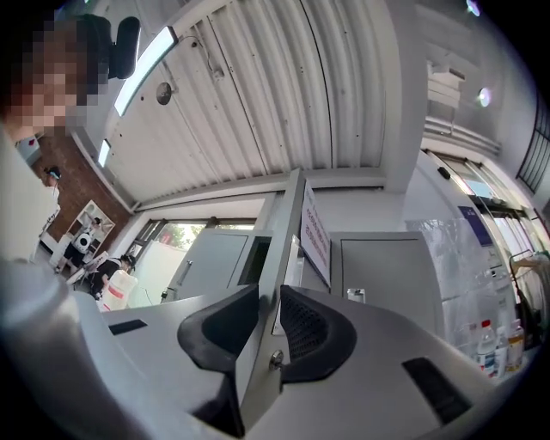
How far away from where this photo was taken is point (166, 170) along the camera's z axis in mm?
1702

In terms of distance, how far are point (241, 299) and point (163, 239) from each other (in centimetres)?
289.4

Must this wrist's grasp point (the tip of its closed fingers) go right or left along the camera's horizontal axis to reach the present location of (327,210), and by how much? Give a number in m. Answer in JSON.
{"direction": "right", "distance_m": 0.486}

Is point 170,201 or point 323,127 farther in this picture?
point 170,201

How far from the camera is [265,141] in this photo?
1200mm

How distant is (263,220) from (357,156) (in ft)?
3.649

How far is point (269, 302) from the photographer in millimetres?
103

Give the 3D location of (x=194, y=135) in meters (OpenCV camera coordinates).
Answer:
(-0.925, -1.002, 1.229)

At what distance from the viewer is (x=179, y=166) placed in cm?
160.5

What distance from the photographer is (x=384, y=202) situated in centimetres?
94.1

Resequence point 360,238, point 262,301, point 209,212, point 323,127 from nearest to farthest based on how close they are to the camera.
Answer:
1. point 262,301
2. point 360,238
3. point 323,127
4. point 209,212

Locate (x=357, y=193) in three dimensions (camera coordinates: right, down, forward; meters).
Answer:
(0.811, -0.254, 1.099)

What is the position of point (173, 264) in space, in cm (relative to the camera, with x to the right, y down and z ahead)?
(-146.0, 64.3, 156.6)

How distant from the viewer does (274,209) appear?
48.57 inches

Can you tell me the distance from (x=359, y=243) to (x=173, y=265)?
216.3 cm

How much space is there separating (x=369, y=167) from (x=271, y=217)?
3.764 ft

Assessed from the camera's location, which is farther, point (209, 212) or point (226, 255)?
point (209, 212)

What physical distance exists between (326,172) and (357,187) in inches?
13.84

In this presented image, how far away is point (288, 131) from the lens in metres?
1.089

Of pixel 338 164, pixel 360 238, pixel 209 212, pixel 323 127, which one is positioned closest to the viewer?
pixel 360 238

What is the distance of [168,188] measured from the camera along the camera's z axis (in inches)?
79.62

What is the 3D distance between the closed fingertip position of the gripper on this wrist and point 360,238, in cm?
36.7

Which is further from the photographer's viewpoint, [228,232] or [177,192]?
[177,192]

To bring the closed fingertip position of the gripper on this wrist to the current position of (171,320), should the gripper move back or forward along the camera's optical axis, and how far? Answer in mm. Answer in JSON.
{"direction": "back", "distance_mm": 60}

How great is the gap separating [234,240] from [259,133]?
3.768ft

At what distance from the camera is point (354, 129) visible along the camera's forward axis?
35.52 inches

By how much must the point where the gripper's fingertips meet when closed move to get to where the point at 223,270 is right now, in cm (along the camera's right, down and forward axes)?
(-16.0, 11.7, 30.3)
